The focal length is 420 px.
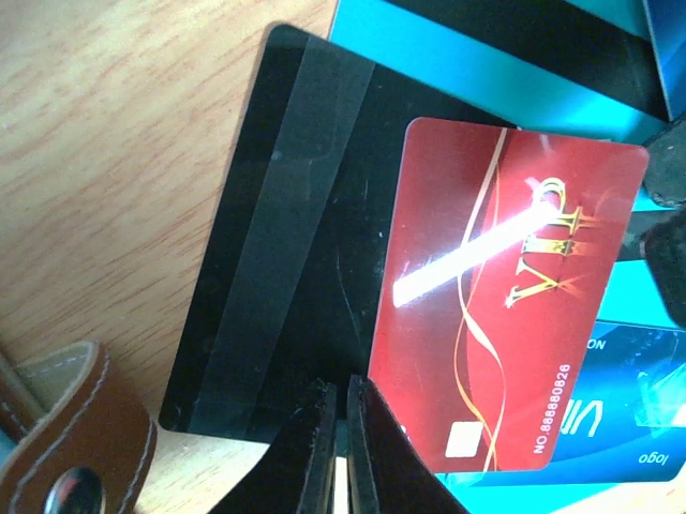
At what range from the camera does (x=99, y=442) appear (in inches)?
2.52

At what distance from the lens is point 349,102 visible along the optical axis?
0.076 m

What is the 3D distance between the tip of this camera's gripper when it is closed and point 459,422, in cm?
3.2

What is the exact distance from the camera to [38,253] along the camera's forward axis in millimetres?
74

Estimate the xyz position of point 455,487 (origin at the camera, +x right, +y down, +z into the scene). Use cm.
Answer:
(3.2, 6.5, 11.5)

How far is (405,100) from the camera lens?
78 millimetres

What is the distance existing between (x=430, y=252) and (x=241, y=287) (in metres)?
0.039

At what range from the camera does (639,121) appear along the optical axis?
9.0cm

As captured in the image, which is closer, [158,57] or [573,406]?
[158,57]

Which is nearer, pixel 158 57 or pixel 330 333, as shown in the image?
pixel 158 57

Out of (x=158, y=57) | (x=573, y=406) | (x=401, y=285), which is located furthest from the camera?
(x=573, y=406)

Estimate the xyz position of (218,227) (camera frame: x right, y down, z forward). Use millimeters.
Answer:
(-23, -5, 79)

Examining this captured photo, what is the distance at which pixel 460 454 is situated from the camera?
108 millimetres

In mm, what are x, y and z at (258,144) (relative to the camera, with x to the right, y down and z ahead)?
(-15, -20, 75)

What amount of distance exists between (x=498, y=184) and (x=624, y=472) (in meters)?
0.108

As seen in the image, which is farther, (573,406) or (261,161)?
(573,406)

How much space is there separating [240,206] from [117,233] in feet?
0.074

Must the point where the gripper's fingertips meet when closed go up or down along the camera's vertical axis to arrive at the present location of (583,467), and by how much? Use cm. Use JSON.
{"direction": "down", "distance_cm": 3.0}

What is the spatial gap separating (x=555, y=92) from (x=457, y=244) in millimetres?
36

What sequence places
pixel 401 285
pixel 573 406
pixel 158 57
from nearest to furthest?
pixel 158 57
pixel 401 285
pixel 573 406

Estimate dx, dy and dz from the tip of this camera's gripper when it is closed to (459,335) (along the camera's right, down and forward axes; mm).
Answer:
(27, -15, 0)

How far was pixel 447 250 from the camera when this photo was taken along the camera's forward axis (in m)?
0.088

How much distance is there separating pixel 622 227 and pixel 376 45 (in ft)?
0.224

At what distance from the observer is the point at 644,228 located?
99 mm

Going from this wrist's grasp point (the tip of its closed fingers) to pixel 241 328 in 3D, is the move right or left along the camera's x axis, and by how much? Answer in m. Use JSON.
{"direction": "left", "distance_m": 0.021}

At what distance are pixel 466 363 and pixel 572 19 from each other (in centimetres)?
7.5

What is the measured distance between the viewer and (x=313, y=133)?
0.077 metres
